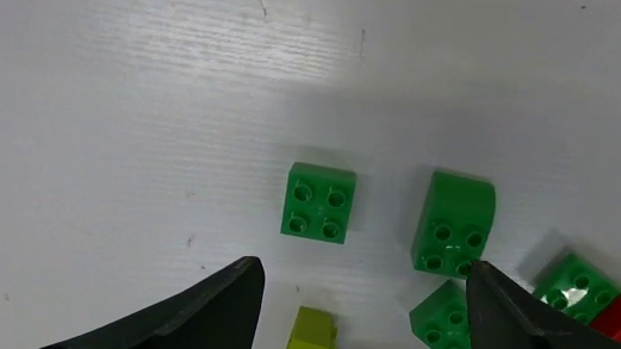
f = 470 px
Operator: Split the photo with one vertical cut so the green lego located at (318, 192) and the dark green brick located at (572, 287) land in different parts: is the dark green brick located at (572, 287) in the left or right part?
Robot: Right.
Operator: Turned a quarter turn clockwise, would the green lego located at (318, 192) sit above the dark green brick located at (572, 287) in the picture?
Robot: Yes.
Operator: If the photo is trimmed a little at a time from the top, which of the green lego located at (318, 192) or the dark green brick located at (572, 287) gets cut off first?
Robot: The green lego.
